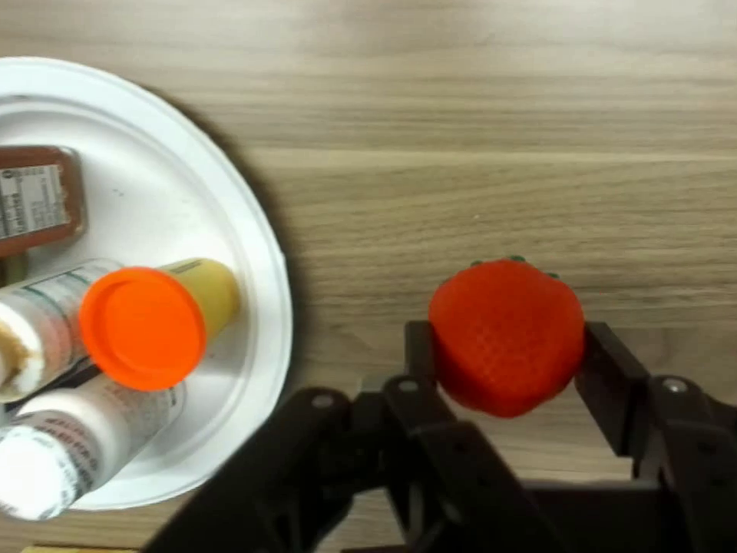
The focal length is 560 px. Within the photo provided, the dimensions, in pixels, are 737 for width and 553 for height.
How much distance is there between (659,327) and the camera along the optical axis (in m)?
0.25

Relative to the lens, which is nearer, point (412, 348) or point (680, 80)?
point (412, 348)

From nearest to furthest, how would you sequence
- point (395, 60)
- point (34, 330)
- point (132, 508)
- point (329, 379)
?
1. point (34, 330)
2. point (395, 60)
3. point (329, 379)
4. point (132, 508)

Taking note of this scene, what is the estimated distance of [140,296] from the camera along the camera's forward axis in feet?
0.76

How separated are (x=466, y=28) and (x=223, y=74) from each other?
0.357 feet

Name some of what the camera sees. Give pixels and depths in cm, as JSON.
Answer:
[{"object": "orange-lidded tub", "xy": [142, 327], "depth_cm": 23.3}, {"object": "counter", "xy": [641, 192], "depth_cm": 24.0}]

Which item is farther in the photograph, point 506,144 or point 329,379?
point 329,379

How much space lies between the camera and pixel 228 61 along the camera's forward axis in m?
0.26

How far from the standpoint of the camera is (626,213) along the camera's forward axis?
0.24 m

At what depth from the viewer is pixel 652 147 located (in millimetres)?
235

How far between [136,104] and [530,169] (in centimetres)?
17.1

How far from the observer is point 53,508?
0.730 ft

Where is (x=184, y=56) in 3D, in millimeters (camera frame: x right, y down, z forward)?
(-81, -98, 258)

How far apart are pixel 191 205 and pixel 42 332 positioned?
84mm

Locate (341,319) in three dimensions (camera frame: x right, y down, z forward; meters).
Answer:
(-0.013, 0.021, 0.277)

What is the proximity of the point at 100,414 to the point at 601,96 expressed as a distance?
0.25 m

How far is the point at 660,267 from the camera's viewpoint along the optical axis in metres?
0.25

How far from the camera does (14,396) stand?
0.22 m
